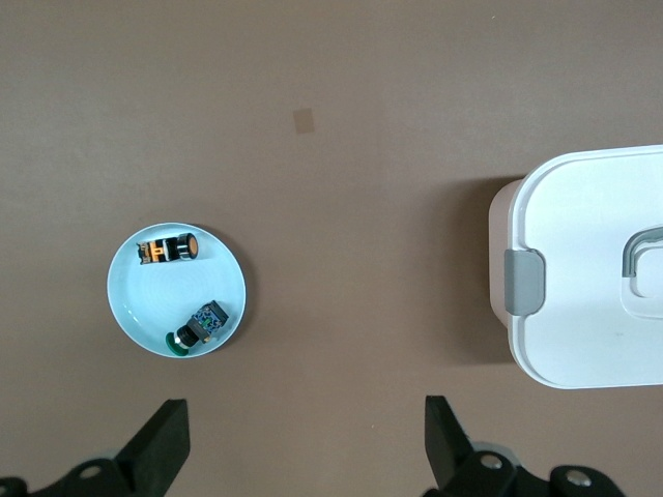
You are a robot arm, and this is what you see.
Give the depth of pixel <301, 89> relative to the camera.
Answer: 502 mm
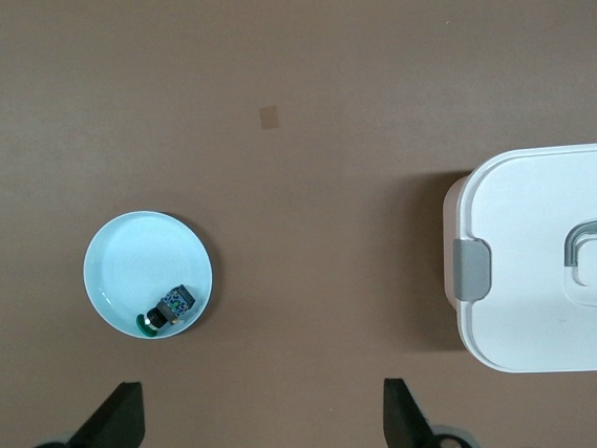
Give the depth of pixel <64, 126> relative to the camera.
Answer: 565 mm
